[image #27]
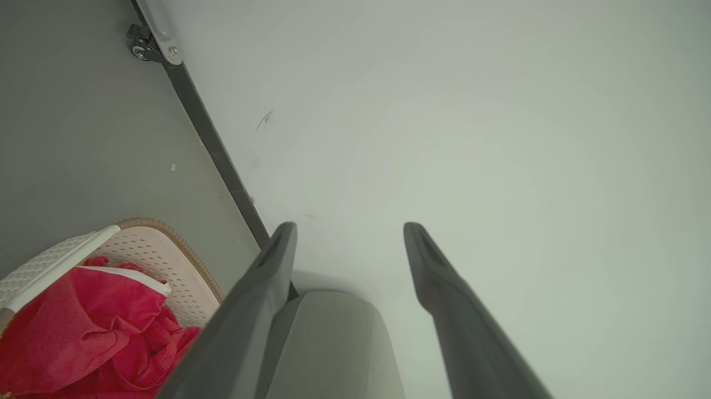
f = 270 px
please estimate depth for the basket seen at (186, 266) approx. 37.7 centimeters
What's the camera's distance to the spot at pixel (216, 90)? approx. 55.0 centimeters
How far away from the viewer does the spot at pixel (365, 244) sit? approx. 71.6 centimeters
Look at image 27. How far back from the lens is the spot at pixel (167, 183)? approx. 52.0 centimeters
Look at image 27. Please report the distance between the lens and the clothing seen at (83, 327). approx. 27.3 centimeters
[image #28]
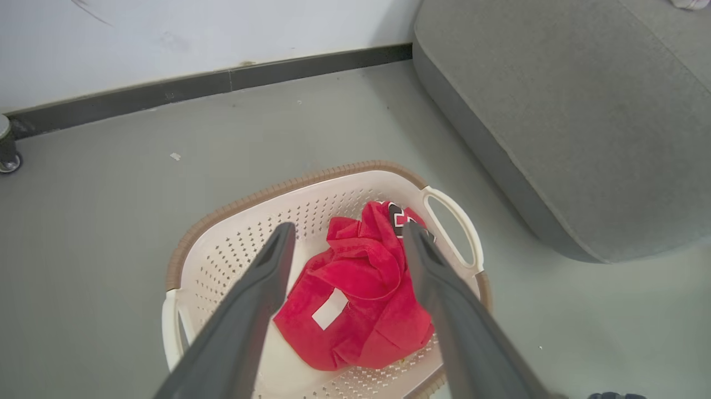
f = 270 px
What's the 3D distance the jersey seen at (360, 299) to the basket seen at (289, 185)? approx. 15.8 centimeters
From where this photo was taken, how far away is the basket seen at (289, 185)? approx. 27.2 centimeters
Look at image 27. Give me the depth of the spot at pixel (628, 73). approx. 41.6 centimeters
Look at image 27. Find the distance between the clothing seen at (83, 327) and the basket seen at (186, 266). approx. 12.5 centimeters
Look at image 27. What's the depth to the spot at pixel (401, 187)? approx. 60.4 centimeters
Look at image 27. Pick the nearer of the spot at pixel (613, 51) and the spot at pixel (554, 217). the spot at pixel (613, 51)
